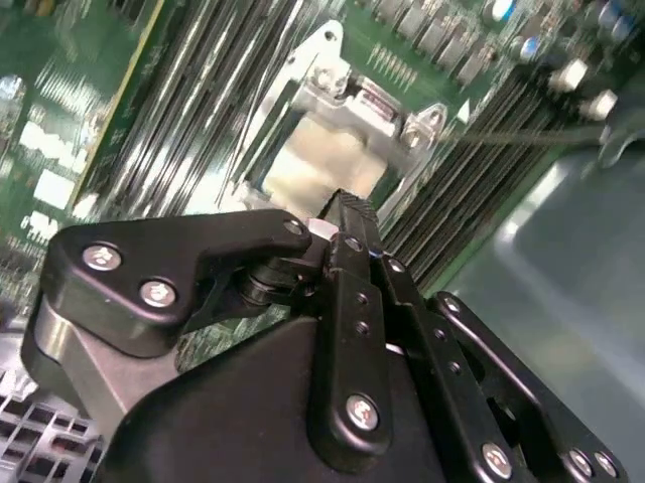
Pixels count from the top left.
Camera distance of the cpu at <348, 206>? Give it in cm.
16.1 cm
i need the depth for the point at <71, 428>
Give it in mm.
229 mm
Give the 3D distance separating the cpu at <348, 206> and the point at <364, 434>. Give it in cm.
10.9 cm
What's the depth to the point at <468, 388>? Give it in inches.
3.3 in
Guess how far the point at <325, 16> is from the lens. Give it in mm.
152 mm
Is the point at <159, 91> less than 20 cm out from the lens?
yes
